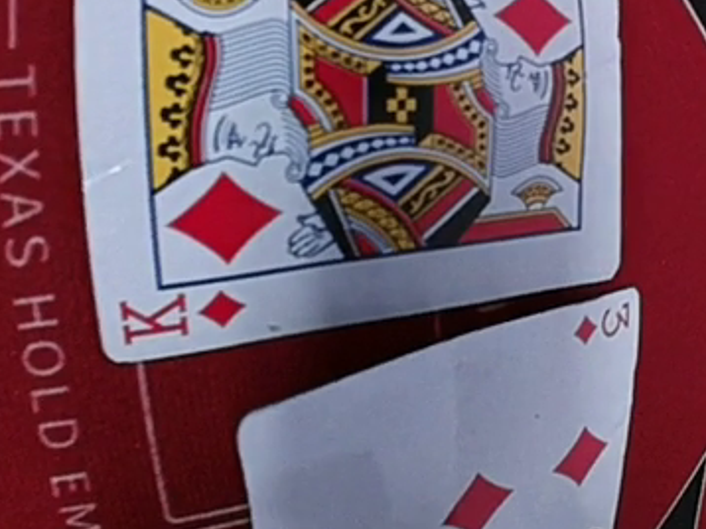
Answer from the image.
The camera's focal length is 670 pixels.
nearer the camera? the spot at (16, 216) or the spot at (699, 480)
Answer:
the spot at (16, 216)
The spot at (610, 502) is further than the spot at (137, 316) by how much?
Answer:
4.6 cm
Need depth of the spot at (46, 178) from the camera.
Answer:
7.6 cm
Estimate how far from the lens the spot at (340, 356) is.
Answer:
9.6 cm
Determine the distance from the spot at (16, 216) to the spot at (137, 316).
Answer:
2.0 cm
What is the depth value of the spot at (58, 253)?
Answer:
7.8 cm
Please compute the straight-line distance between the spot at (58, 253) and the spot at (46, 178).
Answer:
0.9 cm
